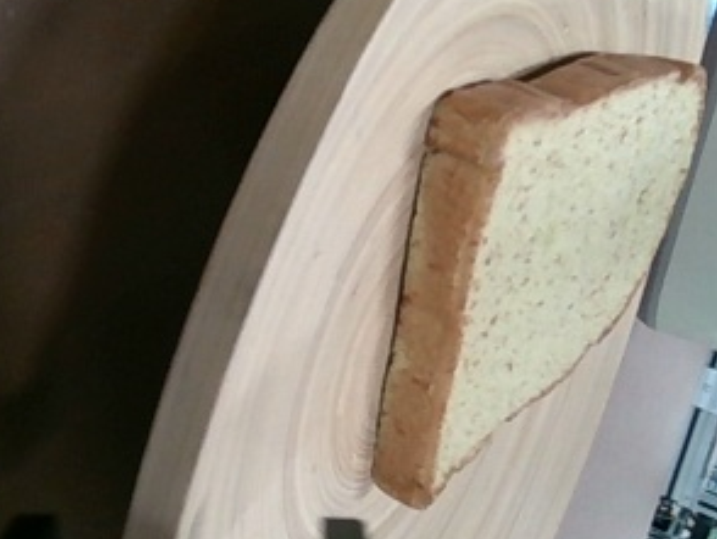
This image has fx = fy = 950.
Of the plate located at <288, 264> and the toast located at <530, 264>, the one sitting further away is the toast.
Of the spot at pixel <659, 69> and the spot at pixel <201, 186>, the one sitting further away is the spot at pixel <659, 69>.
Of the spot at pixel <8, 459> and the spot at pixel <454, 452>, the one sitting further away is the spot at pixel <454, 452>.
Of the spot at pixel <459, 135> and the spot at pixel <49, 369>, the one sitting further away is the spot at pixel <459, 135>.
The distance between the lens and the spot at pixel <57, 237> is 6 inches.
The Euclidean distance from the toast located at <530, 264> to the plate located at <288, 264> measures 5 inches.
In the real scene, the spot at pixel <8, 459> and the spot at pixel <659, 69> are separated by 8 inches, point to point.
